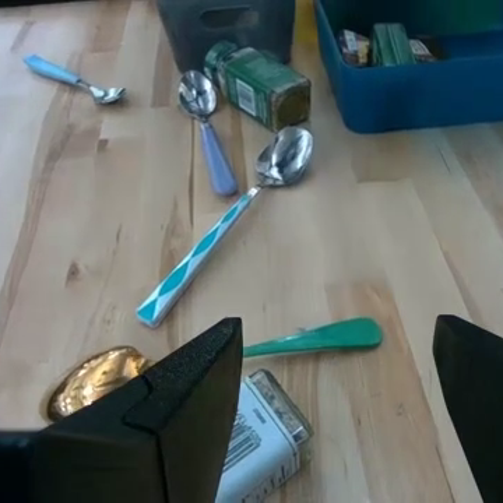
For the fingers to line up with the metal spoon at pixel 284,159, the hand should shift two centimetres left.
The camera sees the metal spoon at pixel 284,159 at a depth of thirty-six centimetres.
